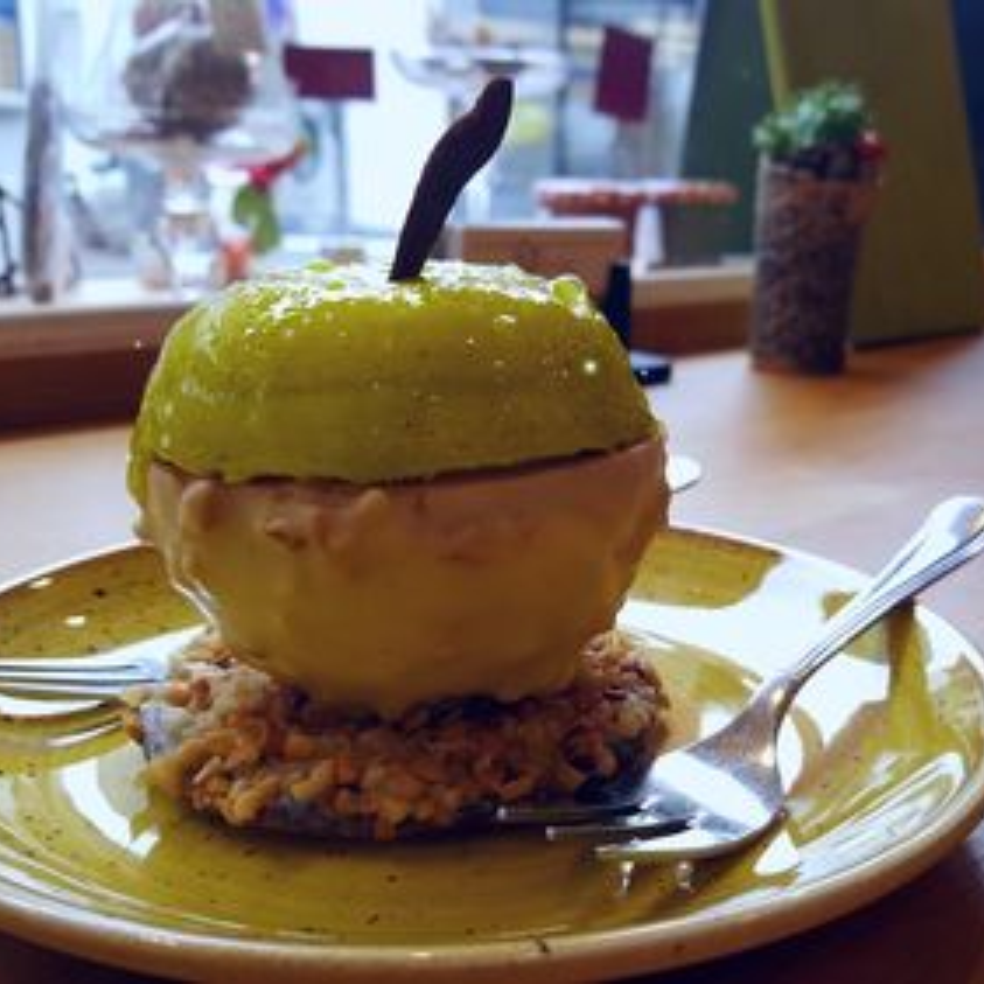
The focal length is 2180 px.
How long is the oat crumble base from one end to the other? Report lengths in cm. I make the oat crumble base about 8.5 centimetres.
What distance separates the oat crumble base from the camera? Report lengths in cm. Estimated at 35.1 centimetres.
